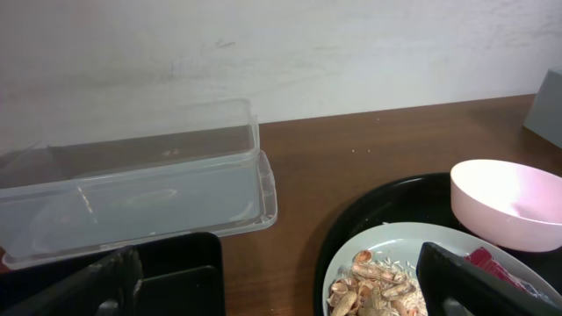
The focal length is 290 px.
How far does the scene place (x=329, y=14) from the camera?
536 millimetres

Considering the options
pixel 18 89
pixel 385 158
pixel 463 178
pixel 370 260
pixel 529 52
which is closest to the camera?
pixel 370 260

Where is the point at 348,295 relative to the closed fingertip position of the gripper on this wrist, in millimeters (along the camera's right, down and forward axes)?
(55, 79, 139)

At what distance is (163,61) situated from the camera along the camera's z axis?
21.60 inches

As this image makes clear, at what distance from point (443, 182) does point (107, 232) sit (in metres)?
0.412

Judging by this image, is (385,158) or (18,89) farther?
(18,89)

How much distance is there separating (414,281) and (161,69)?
54.5cm

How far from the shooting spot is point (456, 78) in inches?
24.41

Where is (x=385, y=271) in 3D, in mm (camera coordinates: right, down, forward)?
(97, 106, 265)

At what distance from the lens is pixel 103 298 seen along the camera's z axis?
0.250 feet

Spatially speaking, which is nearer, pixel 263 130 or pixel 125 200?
pixel 125 200

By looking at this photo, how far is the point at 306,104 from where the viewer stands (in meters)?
0.619

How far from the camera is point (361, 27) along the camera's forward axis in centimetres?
55.2

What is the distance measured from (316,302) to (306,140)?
345mm

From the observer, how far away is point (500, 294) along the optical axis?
0.203 feet

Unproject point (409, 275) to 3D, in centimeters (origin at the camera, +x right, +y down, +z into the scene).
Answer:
(11.9, 10.9, 26.6)

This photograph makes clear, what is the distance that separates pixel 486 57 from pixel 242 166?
2.000 feet

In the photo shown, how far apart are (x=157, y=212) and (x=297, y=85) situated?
1.285ft

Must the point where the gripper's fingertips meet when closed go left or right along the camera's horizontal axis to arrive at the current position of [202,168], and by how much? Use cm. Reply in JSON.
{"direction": "left", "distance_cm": 7.9}

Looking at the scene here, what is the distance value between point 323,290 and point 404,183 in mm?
194

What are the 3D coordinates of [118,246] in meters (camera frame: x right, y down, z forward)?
(-0.189, 0.101, 0.326)

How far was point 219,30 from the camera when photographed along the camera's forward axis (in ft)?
1.744

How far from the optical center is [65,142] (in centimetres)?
60.8

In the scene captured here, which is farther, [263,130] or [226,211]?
[263,130]

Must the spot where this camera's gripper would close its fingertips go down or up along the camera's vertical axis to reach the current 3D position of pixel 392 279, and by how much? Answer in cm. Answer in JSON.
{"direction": "down", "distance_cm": 7.5}

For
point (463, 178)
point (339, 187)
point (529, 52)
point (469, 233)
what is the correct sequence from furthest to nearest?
point (529, 52), point (339, 187), point (463, 178), point (469, 233)

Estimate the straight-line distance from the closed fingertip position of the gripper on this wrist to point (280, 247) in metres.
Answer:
0.234
